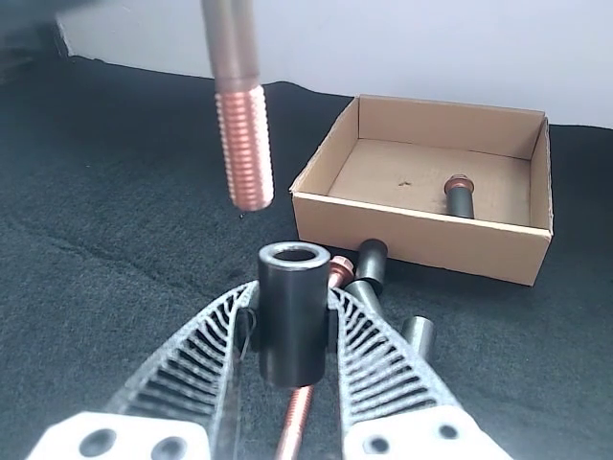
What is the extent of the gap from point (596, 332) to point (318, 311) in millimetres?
199

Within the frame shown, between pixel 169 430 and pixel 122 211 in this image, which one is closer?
pixel 169 430

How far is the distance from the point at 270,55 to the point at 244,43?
1.530ft

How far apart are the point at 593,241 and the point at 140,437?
0.305m

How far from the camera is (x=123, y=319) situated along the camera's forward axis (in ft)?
0.906

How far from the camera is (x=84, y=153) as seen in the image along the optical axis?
1.473ft

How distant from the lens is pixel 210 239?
0.325 meters

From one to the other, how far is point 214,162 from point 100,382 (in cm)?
22.1

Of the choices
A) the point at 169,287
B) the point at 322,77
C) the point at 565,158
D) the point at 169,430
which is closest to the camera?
the point at 169,430

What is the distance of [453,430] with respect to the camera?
0.251ft

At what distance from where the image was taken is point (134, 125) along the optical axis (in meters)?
0.487

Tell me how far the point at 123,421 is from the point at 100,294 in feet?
0.810

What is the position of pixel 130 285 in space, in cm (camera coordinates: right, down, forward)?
(-11.8, 4.2, 30.0)

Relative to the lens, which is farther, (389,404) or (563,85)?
(563,85)

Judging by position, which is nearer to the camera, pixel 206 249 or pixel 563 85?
pixel 206 249

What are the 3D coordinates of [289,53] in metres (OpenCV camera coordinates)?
(-0.015, -0.192, 0.492)

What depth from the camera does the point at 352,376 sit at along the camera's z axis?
0.093m

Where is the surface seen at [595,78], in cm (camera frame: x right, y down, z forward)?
(24.9, -12.4, 37.0)

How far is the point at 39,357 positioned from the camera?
0.261 metres

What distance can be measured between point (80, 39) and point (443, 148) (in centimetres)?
55.4

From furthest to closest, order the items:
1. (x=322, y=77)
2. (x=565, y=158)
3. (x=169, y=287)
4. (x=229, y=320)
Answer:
(x=322, y=77), (x=565, y=158), (x=169, y=287), (x=229, y=320)

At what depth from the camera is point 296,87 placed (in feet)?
1.693

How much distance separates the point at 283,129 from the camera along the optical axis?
0.441 m
